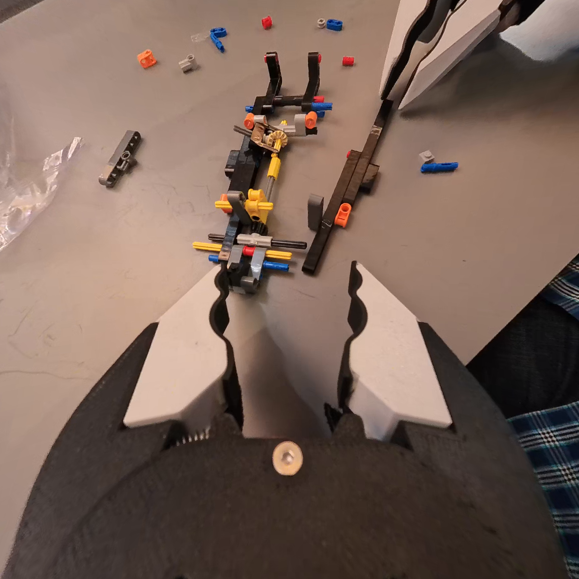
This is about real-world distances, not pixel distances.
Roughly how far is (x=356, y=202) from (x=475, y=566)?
176mm

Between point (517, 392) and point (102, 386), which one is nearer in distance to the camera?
point (102, 386)

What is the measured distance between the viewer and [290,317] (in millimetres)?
155

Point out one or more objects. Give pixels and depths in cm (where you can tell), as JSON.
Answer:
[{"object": "long black beam", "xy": [354, 181], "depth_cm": 17.3}, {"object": "clear plastic bag", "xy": [28, 188]}, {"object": "dark grey beam", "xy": [120, 158], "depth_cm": 19.8}, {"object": "blue pin", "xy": [438, 166], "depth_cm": 17.3}]

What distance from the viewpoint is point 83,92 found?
235 millimetres

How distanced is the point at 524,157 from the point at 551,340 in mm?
132

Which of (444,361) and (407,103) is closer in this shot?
(444,361)

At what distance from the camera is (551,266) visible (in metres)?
0.151

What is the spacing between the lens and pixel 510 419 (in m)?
0.177

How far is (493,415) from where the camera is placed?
0.060 metres

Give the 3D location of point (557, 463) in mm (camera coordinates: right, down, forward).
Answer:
(161, 104, 146)

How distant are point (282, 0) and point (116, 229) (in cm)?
29.2

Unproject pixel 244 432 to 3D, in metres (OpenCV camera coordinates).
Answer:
(-0.026, 0.081, 0.138)

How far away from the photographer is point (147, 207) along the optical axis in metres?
0.190

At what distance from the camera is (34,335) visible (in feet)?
0.542

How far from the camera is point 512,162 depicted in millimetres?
175

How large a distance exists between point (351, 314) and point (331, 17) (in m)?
0.307

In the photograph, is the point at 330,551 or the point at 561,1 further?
the point at 561,1
